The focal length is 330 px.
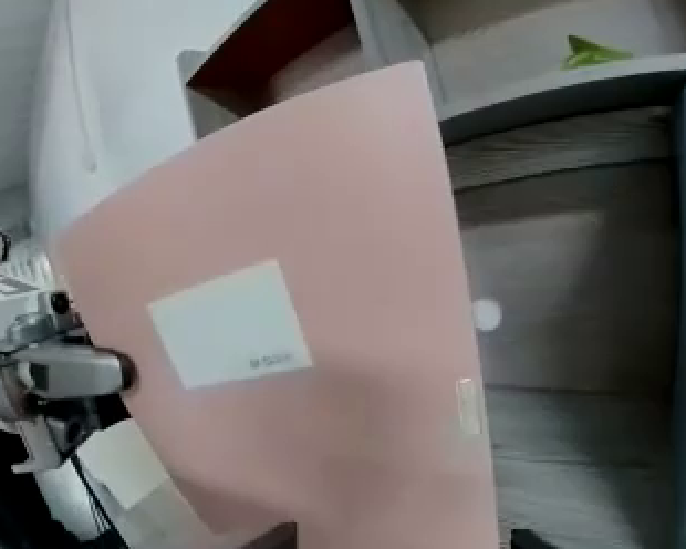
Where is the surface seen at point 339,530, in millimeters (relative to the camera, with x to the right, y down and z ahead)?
(-8, 169, 182)

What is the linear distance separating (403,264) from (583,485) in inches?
10.86

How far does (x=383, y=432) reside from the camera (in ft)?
0.507

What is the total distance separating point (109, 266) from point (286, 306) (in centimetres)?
11.3

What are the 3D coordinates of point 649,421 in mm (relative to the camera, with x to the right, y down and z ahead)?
(335, 143, 246)

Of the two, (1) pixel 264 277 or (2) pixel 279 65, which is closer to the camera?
(1) pixel 264 277

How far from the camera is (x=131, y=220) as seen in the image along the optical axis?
0.550 ft

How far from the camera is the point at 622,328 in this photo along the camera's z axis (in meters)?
0.305

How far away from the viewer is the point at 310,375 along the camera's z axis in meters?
0.158

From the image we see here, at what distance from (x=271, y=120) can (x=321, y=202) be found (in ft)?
0.128

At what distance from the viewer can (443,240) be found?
0.418ft

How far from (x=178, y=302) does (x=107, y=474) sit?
3.393ft

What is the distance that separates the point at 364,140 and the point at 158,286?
4.92 inches

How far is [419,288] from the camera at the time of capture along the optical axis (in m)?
0.134

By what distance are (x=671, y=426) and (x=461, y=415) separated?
31.1cm

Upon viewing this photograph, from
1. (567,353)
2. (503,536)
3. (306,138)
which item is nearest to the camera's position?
(306,138)

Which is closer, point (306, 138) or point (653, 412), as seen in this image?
point (306, 138)

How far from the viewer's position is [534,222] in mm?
357

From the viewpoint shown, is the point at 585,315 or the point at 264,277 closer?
the point at 264,277

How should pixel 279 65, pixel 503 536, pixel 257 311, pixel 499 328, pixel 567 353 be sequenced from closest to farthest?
pixel 257 311, pixel 503 536, pixel 567 353, pixel 499 328, pixel 279 65

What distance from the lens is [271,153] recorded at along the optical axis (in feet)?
0.456

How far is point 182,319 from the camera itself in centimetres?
17.2

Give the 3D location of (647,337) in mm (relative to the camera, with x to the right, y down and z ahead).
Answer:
(348, 52, 286)
